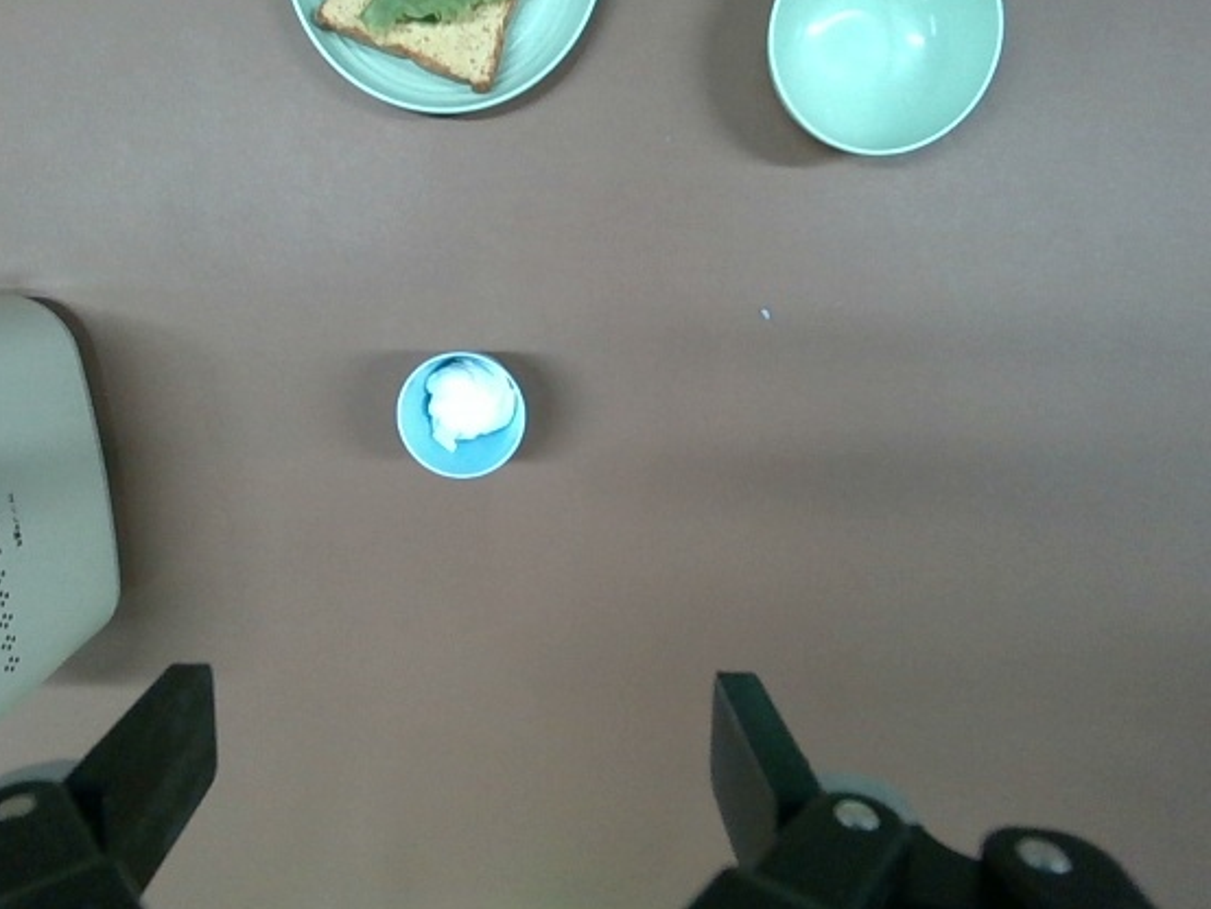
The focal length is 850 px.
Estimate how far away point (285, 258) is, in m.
0.574
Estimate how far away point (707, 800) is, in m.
0.639
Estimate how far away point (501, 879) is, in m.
0.657
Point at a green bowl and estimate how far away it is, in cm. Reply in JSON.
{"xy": [888, 7], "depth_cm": 51.9}
